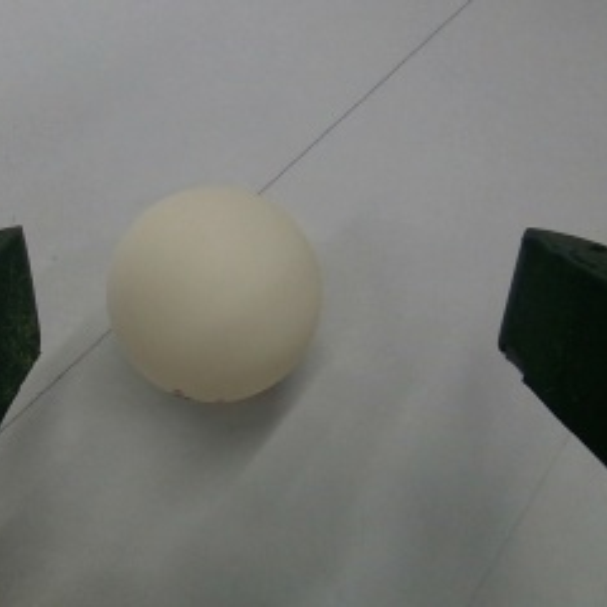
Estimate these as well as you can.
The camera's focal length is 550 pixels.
1. Compared to 8 centimeters, is the white ball at x=213, y=294 wider? Write 1 for yes and 0 for no.
0
